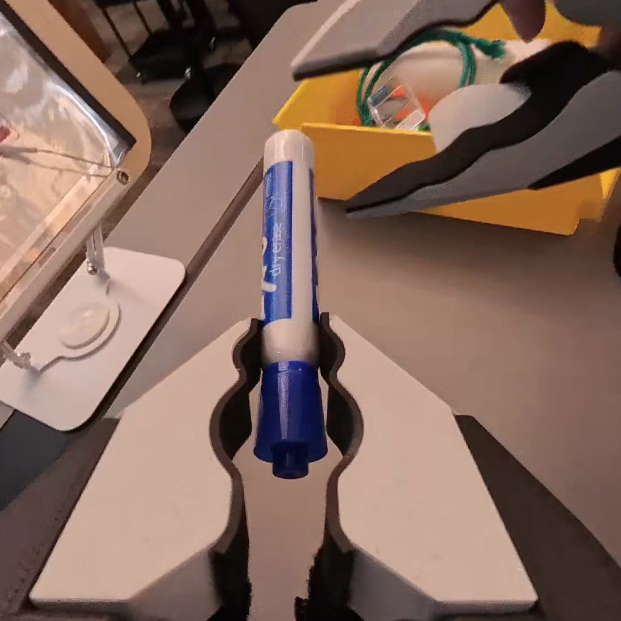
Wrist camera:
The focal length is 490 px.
pixel (326, 463) further than 20 cm from cam
Return a boolean.
=> true
what is distance of pixel (390, 249) to the camera
(Unit: cm)
=> 49.5
Any idea how far pixel (233, 60) is from pixel (517, 313) (cm)?
=> 247.6
Please tell me the depth of pixel (532, 63) as seen from the camera. (Unit: cm)
=> 19.4
